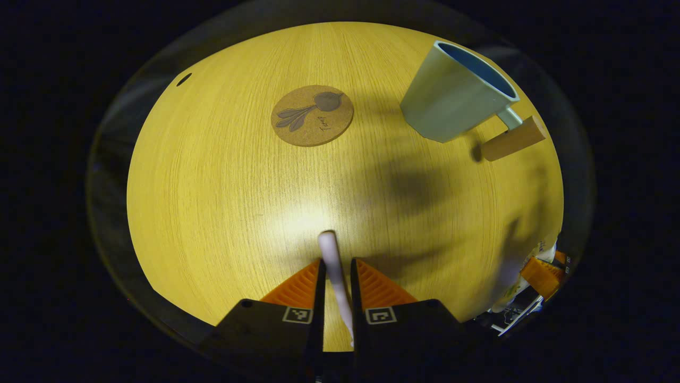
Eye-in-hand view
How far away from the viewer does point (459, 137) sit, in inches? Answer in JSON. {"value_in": 5.2}
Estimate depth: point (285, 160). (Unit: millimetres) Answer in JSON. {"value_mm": 134}
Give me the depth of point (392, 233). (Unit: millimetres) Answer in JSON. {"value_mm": 130}
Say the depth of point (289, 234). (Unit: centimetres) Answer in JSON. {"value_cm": 13.1}
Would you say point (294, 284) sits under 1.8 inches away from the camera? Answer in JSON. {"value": false}
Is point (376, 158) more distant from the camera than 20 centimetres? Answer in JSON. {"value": false}
